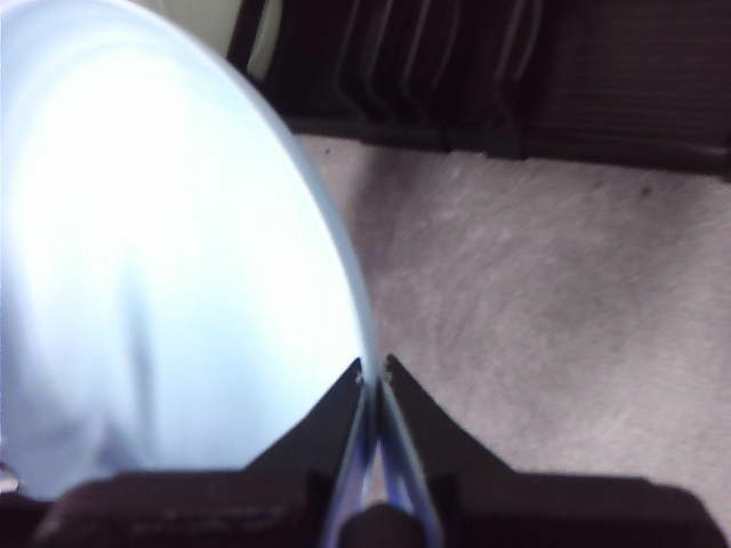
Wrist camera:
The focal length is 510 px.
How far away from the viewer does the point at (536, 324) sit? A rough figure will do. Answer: 29 cm
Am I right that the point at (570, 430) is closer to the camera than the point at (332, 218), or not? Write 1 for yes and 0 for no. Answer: 0
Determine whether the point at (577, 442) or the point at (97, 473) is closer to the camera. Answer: the point at (97, 473)
